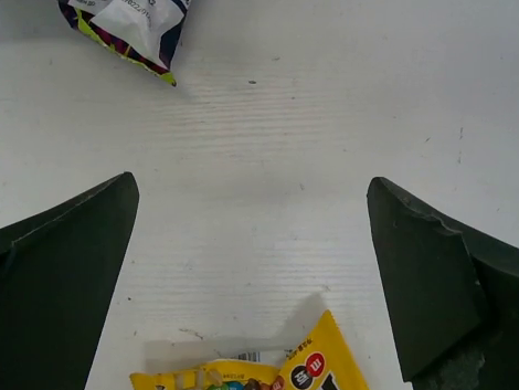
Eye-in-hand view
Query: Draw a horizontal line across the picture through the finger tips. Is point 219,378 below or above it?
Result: Point 219,378 appears below the finger tips in the picture.
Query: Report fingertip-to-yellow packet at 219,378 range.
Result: The gap is 15.6 cm.
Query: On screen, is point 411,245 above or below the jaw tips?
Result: Point 411,245 appears below the jaw tips in the shot.
